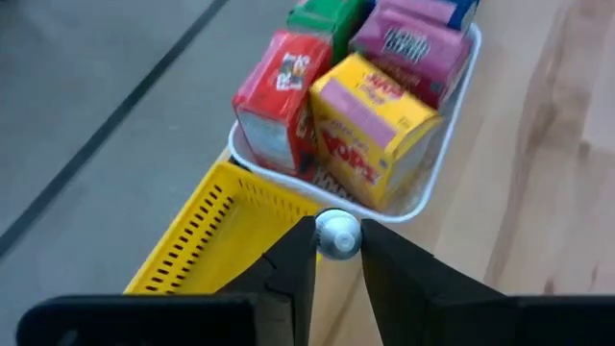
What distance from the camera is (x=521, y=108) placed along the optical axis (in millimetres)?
316

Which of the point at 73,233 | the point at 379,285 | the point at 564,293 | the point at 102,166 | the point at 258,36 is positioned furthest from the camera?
the point at 258,36

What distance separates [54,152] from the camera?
1382mm

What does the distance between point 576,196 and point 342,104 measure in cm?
24.5

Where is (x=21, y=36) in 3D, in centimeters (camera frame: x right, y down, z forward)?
(-162.2, -78.6, 173.6)

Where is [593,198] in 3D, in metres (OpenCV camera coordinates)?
(0.251, 0.020, 0.272)

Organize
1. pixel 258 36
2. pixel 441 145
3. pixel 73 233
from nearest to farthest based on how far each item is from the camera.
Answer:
pixel 441 145, pixel 73 233, pixel 258 36

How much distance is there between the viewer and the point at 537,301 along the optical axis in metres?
0.035

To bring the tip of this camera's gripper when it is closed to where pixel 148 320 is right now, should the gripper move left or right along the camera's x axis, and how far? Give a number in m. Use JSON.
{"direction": "left", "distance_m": 0.029}

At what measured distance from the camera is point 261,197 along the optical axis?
0.267m

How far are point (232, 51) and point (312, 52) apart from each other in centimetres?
149.5

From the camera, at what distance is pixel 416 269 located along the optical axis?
0.068 metres

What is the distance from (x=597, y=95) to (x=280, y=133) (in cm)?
33.8

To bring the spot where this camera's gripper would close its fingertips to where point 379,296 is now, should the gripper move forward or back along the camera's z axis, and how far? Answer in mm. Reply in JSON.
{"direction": "back", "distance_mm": 24}

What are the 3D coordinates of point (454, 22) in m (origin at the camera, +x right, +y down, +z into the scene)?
(0.094, -0.100, 0.202)

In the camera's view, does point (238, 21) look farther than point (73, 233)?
Yes

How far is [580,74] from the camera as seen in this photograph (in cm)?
32.7

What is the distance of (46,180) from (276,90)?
5.215 feet

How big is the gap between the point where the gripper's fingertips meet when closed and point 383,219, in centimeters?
9.1

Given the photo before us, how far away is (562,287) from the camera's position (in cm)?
24.6

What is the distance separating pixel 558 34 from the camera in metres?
0.351

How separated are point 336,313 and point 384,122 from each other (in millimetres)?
164

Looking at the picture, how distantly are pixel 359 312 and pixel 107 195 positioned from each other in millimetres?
1343

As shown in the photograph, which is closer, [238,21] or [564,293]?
[564,293]

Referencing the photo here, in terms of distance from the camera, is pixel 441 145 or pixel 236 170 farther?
pixel 236 170

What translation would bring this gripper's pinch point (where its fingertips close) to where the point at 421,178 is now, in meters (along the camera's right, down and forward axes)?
(0.065, -0.017, 0.102)

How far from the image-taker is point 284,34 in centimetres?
20.9
